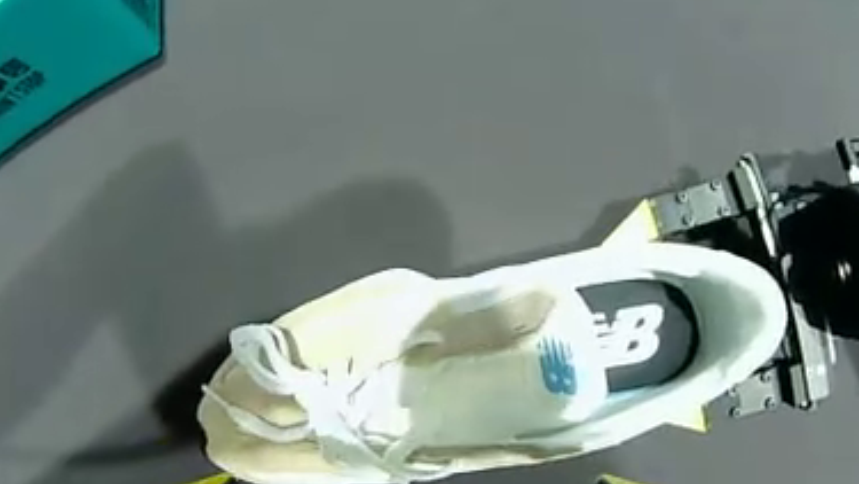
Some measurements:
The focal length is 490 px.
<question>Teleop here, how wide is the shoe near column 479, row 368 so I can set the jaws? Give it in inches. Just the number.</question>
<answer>3.0</answer>
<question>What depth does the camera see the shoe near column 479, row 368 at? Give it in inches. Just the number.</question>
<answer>7.3</answer>
